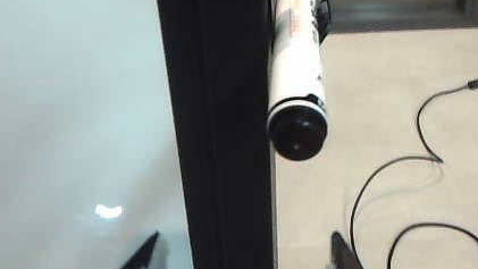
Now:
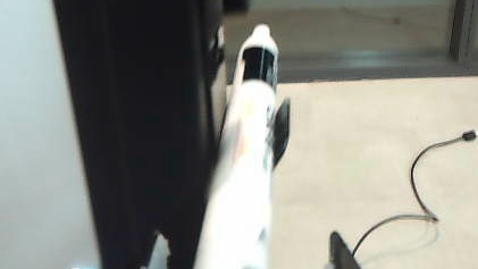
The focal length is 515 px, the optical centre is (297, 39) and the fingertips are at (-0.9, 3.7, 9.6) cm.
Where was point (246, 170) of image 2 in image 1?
[301, 41]
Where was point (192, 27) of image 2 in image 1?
out of view
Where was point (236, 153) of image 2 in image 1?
[291, 29]
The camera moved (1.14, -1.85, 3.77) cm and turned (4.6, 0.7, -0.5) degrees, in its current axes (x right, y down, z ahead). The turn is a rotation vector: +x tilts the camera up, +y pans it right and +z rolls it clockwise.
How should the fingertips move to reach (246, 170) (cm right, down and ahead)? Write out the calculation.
Same point in image 1: (301, 41)
Lens distortion: small
With the camera's turn undone = (301, 41) rotated by (-4.6, -0.7, 0.5) degrees = (295, 82)
Shift in y = 82 - 170 = -88 px
Pixels from centre = 82 - 39 = 43 px
Depth = (focal length · move down - pixels from centre · move ahead) / shift = (515 · (-1.85) - 43 · 3.77) / (-88) = (-952.75 - 162.11) / (-88) = -1114.86 / (-88) = 12.7 cm
Right of the camera = (x - centre x) · depth / focal length = (246 - 297) · 12.7 / 515 = -1.3 cm
Down from the camera = (y - centre y) · depth / focal length = (170 - 39) · 12.7 / 515 = 3.2 cm
From the fingertips = (right, down, depth) - fingertips = (-1.3, 3.2, 12.7) - (-0.9, 3.7, 9.6) = (-0.4, -0.5, 3.1) cm
Between the fingers? no
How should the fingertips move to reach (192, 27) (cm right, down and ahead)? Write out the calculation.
Same point in image 1: out of view, so can't triangulate
Depth ≈ 11.3 cm
Right of the camera = (x - centre x) · depth / focal length = (192 - 297) · 11.3 / 515 = -2.3 cm
Down from the camera = (y - centre y) · depth / focal length = (27 - 39) · 11.3 / 515 = -0.3 cm
From the fingertips = (right, down, depth) - fingertips = (-2.3, -0.3, 11.3) - (-0.9, 3.7, 9.6) = (-1.4, -4.0, 1.7) cm
Between the fingers? no
